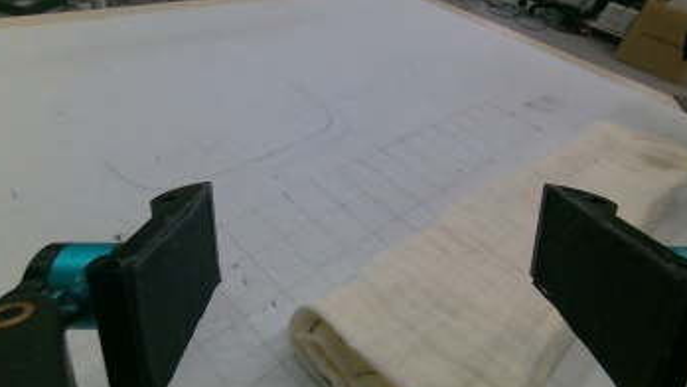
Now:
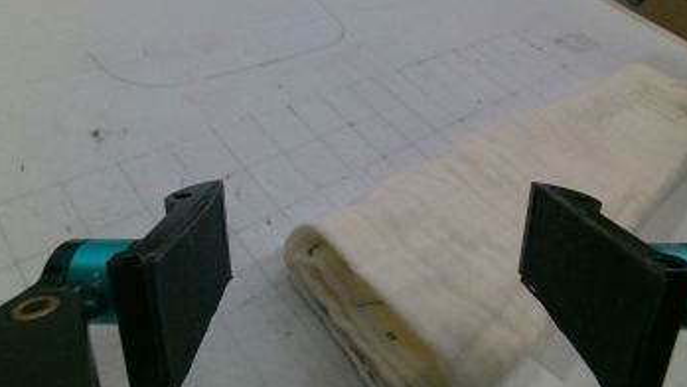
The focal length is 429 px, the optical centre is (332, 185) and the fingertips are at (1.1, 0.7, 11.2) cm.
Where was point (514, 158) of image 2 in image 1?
[490, 225]
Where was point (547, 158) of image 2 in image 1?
[521, 222]
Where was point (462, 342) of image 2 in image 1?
out of view
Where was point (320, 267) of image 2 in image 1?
[321, 343]
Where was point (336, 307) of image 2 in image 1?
[338, 378]
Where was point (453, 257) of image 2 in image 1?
[437, 324]
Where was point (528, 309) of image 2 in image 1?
[509, 365]
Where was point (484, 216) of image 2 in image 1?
[465, 282]
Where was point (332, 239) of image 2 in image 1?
[328, 318]
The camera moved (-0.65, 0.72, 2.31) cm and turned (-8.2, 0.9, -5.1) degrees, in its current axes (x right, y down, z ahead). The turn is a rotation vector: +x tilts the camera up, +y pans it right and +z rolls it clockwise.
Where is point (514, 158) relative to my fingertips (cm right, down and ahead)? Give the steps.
In image 1: (490, 225)
Lens distortion: small
Corrected for the turn = (490, 225) rotated by (8.2, -0.9, 5.1) degrees = (480, 177)
Shift in x = 480 - 514 = -34 px
Pixels from centre = 480 - 332 = 148 px
Depth = (focal length * move right - pixels from centre * move ahead) / shift = (429 * (-0.65) - 148 * 2.31) / (-34) = (-278.85 - 341.88) / (-34) = -620.73 / (-34) = 18.3 cm
Right of the camera = (x - centre x) * depth / focal length = (514 - 332) * 18.3 / 429 = 7.8 cm
Down from the camera = (y - centre y) * depth / focal length = (158 - 185) * 18.3 / 429 = -1.2 cm
Offset = (right, down, depth) - fingertips = (7.8, -1.2, 18.3) - (1.1, 0.7, 11.2) = (6.7, -1.9, 7.1) cm
Between the fingers? no
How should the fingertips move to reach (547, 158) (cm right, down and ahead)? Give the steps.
In image 1: (521, 222)
Lens distortion: small
Corrected for the turn = (521, 222) rotated by (8.2, -0.9, 5.1) degrees = (511, 177)
Shift in x = 511 - 547 = -36 px
Pixels from centre = 511 - 332 = 179 px
Depth = (focal length * move right - pixels from centre * move ahead) / shift = (429 * (-0.65) - 179 * 2.31) / (-36) = (-278.85 - 413.49) / (-36) = -692.34 / (-36) = 19.2 cm
Right of the camera = (x - centre x) * depth / focal length = (547 - 332) * 19.2 / 429 = 9.6 cm
Down from the camera = (y - centre y) * depth / focal length = (158 - 185) * 19.2 / 429 = -1.2 cm
Offset = (right, down, depth) - fingertips = (9.6, -1.2, 19.2) - (1.1, 0.7, 11.2) = (8.5, -1.9, 8.0) cm
Between the fingers? no
